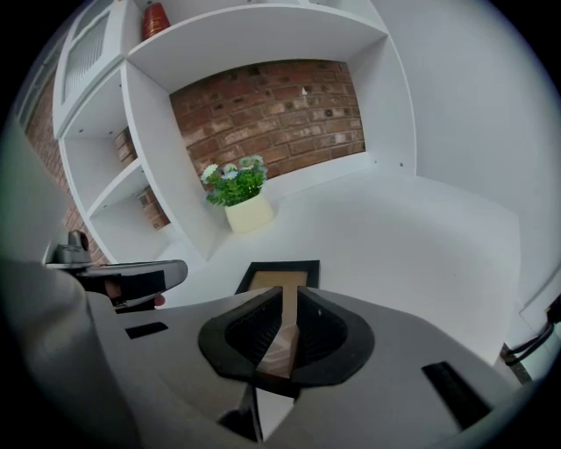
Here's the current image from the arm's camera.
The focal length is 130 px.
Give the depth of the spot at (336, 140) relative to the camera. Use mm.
About 519 millimetres

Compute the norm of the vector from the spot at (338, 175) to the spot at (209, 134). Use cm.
About 52.5 centimetres

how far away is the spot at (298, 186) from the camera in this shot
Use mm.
About 482 millimetres

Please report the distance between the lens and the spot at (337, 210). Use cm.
About 29.9 centimetres

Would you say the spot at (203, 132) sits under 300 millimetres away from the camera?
No

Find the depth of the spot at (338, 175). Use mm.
About 500 millimetres

